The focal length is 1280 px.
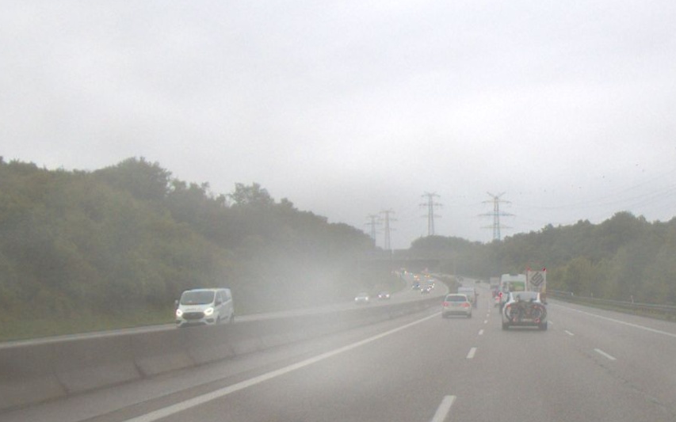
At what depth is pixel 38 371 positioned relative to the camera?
1861 cm

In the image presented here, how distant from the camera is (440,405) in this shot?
17496 millimetres

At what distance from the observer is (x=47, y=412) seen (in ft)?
56.4

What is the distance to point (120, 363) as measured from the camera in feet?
73.5

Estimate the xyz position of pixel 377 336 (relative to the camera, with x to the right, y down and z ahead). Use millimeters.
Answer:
(1356, 4151, 44334)

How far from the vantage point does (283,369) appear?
25966 mm

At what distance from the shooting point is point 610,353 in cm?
3259

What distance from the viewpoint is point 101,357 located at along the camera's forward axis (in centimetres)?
2143

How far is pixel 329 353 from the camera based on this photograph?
107ft

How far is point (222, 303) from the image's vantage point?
64045 mm
